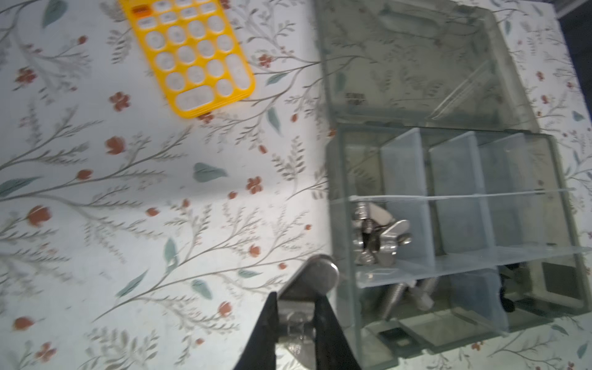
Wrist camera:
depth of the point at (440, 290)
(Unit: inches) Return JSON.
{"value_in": 9.6}

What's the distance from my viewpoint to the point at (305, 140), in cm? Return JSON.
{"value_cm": 23.2}

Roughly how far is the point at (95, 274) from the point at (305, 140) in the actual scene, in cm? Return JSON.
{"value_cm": 21.8}

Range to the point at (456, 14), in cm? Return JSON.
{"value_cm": 31.9}

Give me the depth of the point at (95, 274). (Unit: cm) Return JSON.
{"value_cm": 17.0}

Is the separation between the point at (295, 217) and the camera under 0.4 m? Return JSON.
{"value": true}

